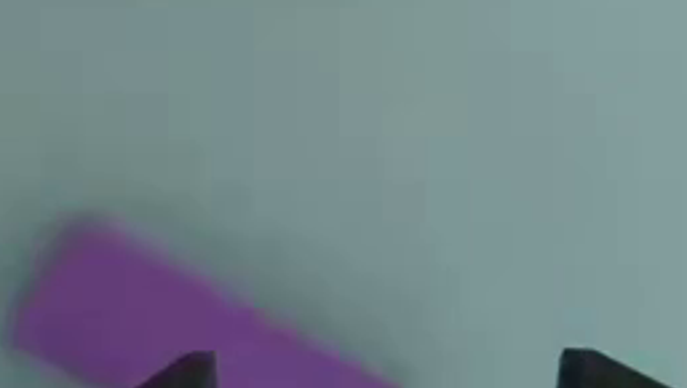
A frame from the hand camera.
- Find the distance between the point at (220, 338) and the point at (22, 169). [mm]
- My estimate is 46 millimeters.
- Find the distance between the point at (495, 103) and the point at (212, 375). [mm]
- My estimate is 101 millimeters.
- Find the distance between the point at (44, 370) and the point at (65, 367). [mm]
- My estimate is 13 millimeters.
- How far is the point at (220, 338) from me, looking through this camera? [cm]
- 14.9 centimeters from the camera.
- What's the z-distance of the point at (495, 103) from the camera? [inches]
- Somewhere near 7.0 inches.
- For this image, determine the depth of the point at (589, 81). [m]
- Looks like 0.185 meters.
